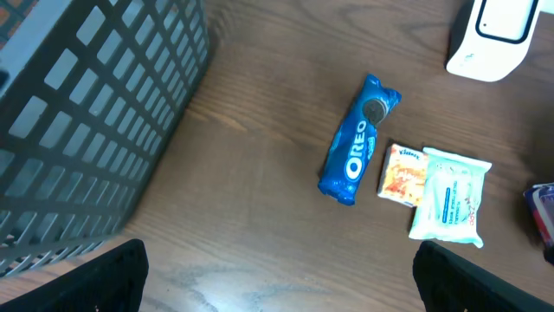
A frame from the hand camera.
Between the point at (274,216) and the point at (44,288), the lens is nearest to the point at (44,288).
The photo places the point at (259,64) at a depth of 17.6 inches.
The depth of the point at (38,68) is 6.2 inches.
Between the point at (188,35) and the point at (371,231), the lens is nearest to the point at (188,35).
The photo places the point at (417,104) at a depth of 16.9 inches.
